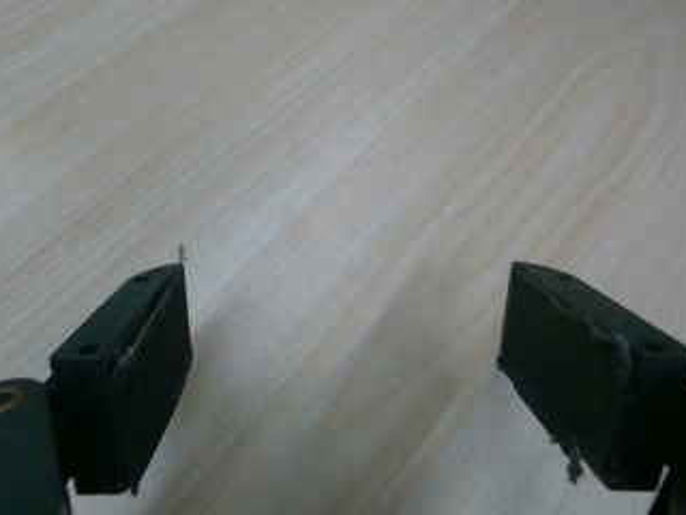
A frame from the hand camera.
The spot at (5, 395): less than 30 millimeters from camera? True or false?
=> false
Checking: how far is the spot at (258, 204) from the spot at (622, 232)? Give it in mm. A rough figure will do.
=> Estimated: 107 millimeters.
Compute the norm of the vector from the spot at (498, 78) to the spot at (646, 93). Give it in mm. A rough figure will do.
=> I get 54 millimeters.
